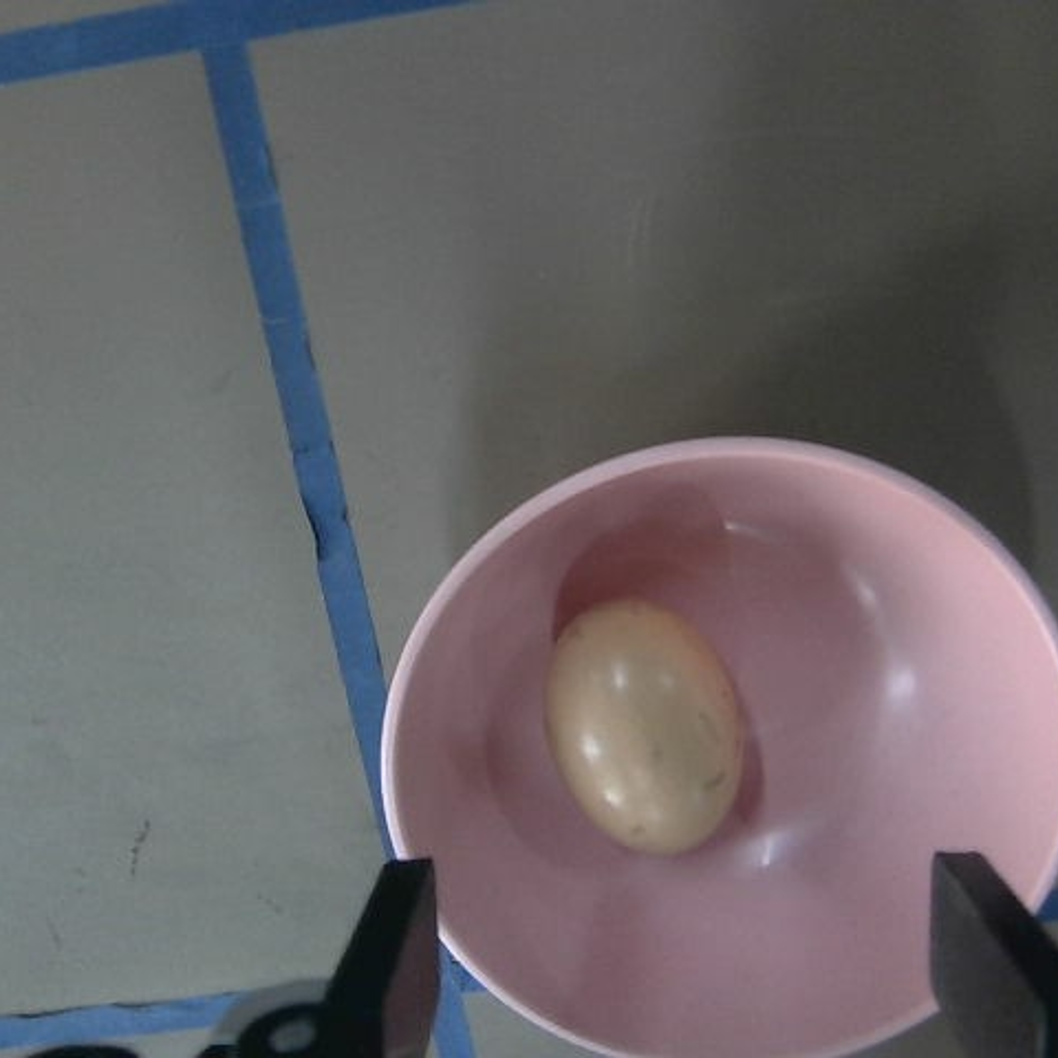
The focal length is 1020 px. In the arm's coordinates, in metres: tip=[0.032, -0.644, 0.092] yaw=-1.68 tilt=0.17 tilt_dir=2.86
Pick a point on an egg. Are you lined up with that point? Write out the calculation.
Egg: at (644, 721)
Spot straight below the gripper: (666, 738)
Gap right in the picture ≈ -0.004 m
Gap up in the picture ≈ 0.003 m
Picture right, in the arm's axes = (cos(yaw), sin(yaw)) = (cos(-1.68), sin(-1.68)) = (-0.109, -0.994)
Picture up, in the arm's axes = (-sin(yaw), cos(yaw)) = (0.994, -0.109)
Move = gap right × picture right + gap up × picture up = -0.004 × (-0.109, -0.994) + 0.003 × (0.994, -0.109) = (0.003, 0.004) m
Goal = tip + move = (0.032, -0.644) + (0.003, 0.004) = (0.035, -0.640) m
Length of the move = √(0.003² + 0.004²) = 0.005 m
Lined up (within 0.02 m)? 0.005 < 0.02, so yes
